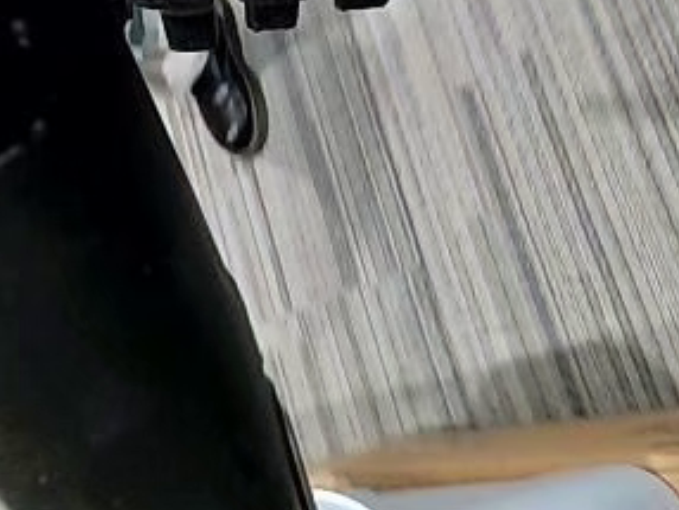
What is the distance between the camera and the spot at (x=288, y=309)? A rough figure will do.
38 in
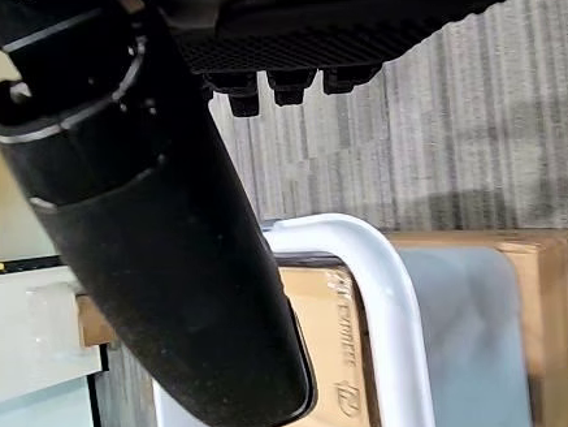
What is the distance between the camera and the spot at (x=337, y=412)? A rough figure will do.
14 in
